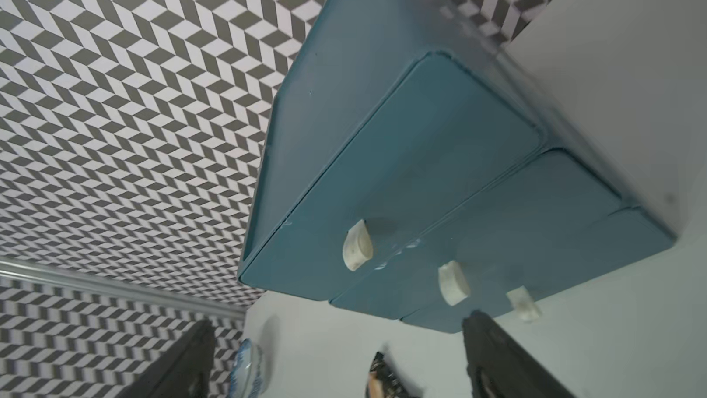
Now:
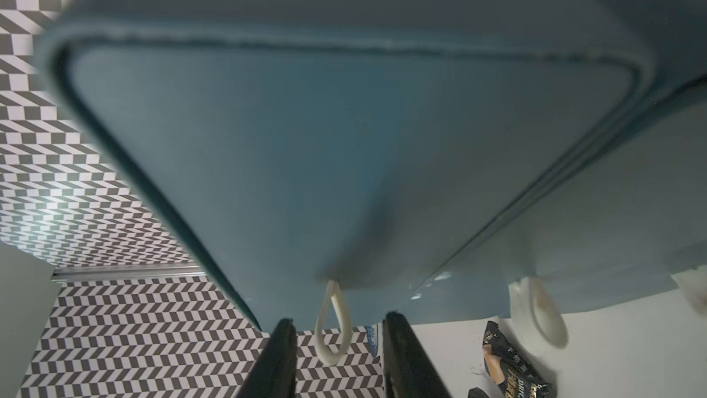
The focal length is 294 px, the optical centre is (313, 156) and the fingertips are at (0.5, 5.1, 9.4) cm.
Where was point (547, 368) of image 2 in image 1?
[416, 388]
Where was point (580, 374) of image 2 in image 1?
[440, 385]
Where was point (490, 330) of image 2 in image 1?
[377, 359]
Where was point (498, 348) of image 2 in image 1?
[381, 374]
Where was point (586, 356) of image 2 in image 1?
[448, 369]
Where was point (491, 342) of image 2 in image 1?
[376, 369]
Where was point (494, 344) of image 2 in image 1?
[379, 371]
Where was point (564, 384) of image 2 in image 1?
out of view
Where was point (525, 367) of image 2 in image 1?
[400, 389]
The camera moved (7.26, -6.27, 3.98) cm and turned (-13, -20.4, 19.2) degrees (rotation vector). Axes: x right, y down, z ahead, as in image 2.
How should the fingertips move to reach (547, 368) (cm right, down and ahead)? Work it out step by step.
Match in image 1: (416, 388)
Lens distortion: small
With the camera's turn undone = (416, 388) rotated by (13, 20.4, -19.2) degrees = (603, 271)
Parallax in y = 271 - 368 = -97 px
Pixels from centre = 271 - 156 = 115 px
Depth = (focal length * move down - pixels from centre * move ahead) / parallax = (294 * (-6.27) - 115 * 3.98) / (-97) = (-1843.38 - 457.7) / (-97) = -2301.08 / (-97) = 23.7 cm
Right of the camera ~ 18.9 cm
Down from the camera ~ 16.0 cm
Offset = (right, down, depth) - fingertips = (18.9, 16.0, 23.7) - (0.5, 5.1, 9.4) = (18.4, 10.9, 14.3) cm
Between the fingers? no
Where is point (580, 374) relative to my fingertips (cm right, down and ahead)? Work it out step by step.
Match in image 1: (440, 385)
Lens distortion: small
With the camera's turn undone = (440, 385) rotated by (13, 20.4, -19.2) degrees = (637, 264)
Parallax in y = 264 - 374 = -110 px
Pixels from centre = 264 - 156 = 108 px
Depth = (focal length * move down - pixels from centre * move ahead) / parallax = (294 * (-6.27) - 108 * 3.98) / (-110) = (-1843.38 - 429.84) / (-110) = -2273.22 / (-110) = 20.7 cm
Right of the camera ~ 18.9 cm
Down from the camera ~ 14.4 cm
Offset = (right, down, depth) - fingertips = (18.9, 14.4, 20.7) - (0.5, 5.1, 9.4) = (18.4, 9.3, 11.3) cm
Between the fingers? no
